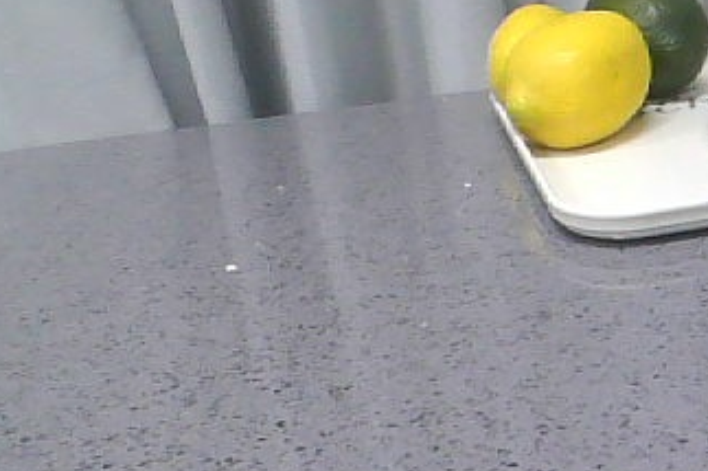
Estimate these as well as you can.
Compared with panning left, does panning the camera right carry more or less chance of the lemon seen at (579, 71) blocking the middle of the view? Answer: more
To set a cup down as far from the lemon as possible, which side of the image should it go on, left or right? Answer: left
